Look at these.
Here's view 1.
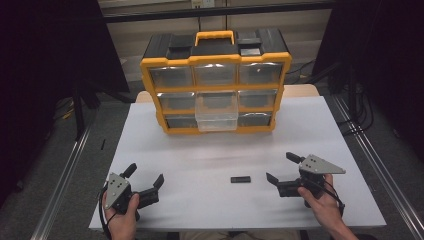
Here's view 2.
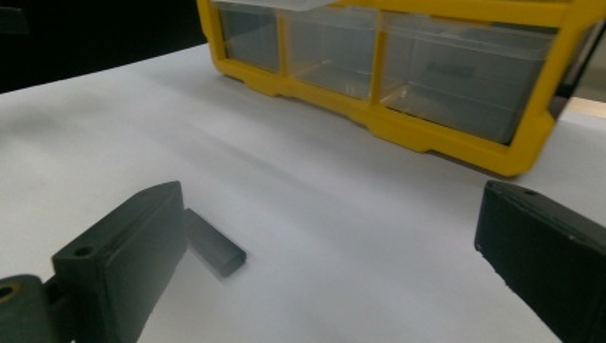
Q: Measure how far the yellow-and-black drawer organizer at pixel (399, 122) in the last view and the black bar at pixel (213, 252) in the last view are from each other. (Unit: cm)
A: 18.3
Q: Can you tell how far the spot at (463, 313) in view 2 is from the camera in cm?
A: 15.3
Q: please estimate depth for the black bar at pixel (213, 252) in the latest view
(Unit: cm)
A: 18.4
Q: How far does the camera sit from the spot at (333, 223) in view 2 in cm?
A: 20.6
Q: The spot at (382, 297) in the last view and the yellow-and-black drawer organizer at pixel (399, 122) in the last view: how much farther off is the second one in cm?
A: 10.5
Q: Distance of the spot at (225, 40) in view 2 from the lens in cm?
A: 41.2
